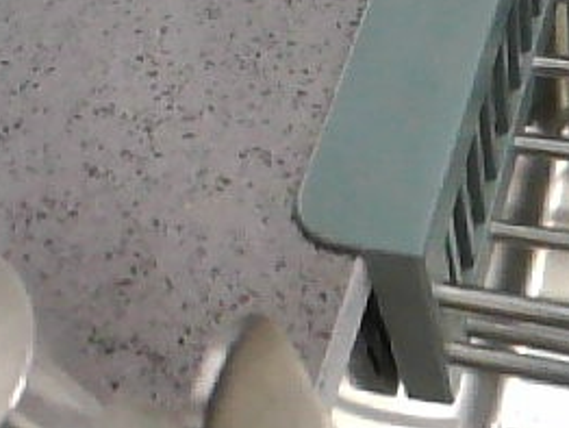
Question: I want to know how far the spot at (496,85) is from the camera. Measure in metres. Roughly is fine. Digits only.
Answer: 0.32

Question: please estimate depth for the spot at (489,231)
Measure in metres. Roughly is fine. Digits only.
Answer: 0.33

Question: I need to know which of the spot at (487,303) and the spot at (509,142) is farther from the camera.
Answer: spot at (509,142)

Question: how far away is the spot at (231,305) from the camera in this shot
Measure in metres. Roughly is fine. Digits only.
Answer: 0.25

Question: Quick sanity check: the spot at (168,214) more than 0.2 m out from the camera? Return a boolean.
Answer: True

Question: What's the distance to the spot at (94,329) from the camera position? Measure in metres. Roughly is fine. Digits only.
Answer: 0.25

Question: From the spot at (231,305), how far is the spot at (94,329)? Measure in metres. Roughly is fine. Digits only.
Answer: 0.03

